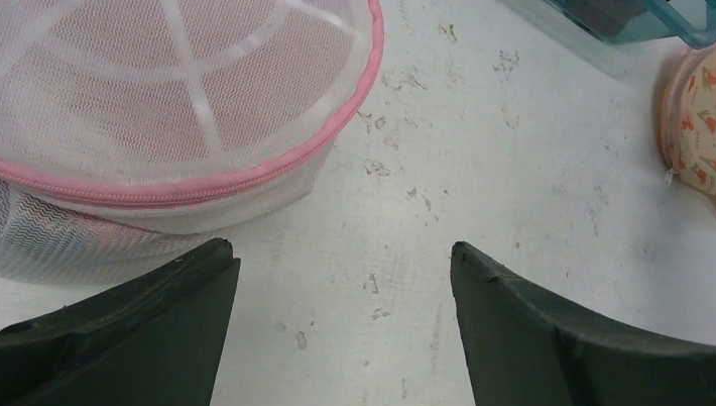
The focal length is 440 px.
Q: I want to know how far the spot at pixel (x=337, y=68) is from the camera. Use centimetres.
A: It's about 15.2 cm away.
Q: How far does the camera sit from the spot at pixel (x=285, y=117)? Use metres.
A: Somewhere near 0.142 m.
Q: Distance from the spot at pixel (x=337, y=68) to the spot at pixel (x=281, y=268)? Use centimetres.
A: Looks like 14.7 cm.
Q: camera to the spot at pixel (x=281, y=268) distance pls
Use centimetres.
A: 26.4 cm from the camera.
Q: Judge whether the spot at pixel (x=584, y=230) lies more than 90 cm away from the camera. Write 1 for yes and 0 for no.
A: 0
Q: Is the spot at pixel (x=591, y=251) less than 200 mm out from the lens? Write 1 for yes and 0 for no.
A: 0
